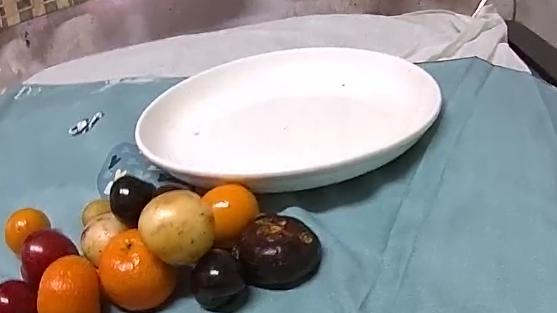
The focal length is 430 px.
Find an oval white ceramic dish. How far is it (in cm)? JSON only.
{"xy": [307, 118], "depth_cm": 37.7}
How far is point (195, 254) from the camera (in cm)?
21.2
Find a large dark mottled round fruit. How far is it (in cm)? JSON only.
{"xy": [280, 251], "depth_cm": 22.7}
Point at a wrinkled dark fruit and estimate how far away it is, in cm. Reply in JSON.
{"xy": [131, 194], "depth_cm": 25.1}
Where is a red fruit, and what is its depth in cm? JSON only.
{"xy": [41, 248], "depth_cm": 23.6}
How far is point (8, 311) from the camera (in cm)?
20.5
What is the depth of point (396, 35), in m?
0.533
